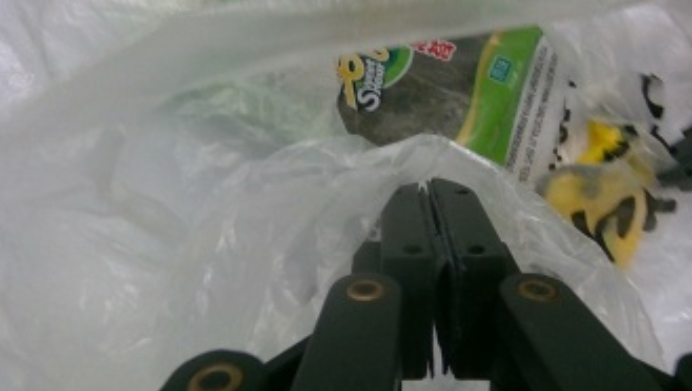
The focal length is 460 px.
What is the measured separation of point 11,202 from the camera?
0.17 m

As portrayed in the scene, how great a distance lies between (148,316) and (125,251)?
2.6 cm

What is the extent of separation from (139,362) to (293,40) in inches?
5.17

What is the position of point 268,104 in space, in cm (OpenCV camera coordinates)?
(-3.1, -3.6, 18.4)

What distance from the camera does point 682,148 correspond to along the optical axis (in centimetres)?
17.8

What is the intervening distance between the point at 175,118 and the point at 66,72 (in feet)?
0.15

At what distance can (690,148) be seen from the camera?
17.6 cm

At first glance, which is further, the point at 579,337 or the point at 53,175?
the point at 53,175

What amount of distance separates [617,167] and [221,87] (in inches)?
6.58

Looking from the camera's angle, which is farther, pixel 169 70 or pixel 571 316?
pixel 169 70

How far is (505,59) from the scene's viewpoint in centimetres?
18.2

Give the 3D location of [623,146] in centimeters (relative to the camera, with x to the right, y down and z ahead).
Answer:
(11.8, -2.1, 18.5)

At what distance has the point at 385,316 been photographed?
0.07 meters

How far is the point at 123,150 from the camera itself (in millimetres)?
179

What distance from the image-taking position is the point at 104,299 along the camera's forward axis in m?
0.17

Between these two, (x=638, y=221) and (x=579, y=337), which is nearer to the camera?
(x=579, y=337)

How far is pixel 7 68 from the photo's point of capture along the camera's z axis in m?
0.18

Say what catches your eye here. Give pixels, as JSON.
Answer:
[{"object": "plastic film", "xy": [430, 162]}]
